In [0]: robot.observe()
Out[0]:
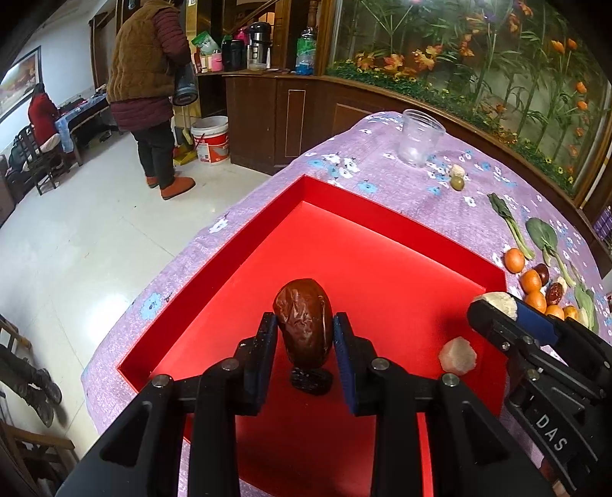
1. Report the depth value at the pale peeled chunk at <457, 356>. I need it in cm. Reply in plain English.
The camera is 13.7 centimetres from the pale peeled chunk at <457, 356>.
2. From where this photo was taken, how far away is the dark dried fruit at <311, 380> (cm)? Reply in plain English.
Estimated at 12.7 centimetres.
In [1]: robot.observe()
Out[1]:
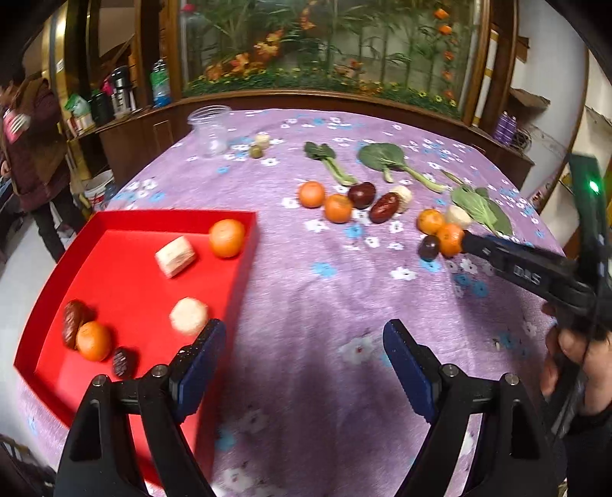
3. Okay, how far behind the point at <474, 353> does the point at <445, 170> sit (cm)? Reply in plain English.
24.8 centimetres, approximately.
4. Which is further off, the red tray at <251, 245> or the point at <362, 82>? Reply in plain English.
It would be the point at <362, 82>.
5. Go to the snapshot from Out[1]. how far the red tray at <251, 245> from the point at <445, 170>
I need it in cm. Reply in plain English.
43.3 centimetres or so.
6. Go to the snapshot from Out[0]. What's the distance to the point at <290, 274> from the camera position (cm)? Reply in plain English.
Roughly 19.1 centimetres from the viewpoint.
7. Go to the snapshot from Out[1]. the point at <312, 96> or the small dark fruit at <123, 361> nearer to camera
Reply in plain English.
the small dark fruit at <123, 361>
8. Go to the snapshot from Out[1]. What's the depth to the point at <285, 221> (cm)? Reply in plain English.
I'd say 26.1 centimetres.
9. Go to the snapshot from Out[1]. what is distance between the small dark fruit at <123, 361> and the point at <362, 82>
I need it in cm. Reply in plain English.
I get 147.1 centimetres.
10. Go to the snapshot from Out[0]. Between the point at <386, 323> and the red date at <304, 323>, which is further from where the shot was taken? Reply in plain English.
The point at <386, 323> is deeper.
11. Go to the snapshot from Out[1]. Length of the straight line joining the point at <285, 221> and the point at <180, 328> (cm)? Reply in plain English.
The distance is about 16.0 centimetres.
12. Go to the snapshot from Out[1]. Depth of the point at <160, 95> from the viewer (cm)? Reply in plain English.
Estimated at 95.0 centimetres.
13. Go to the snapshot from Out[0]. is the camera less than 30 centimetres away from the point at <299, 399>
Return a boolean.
True
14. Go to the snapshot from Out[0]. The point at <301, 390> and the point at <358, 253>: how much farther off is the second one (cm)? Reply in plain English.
Looks like 7.9 centimetres.
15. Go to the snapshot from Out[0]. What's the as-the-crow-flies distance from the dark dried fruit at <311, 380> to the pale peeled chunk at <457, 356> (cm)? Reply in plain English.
They're about 11.0 centimetres apart.
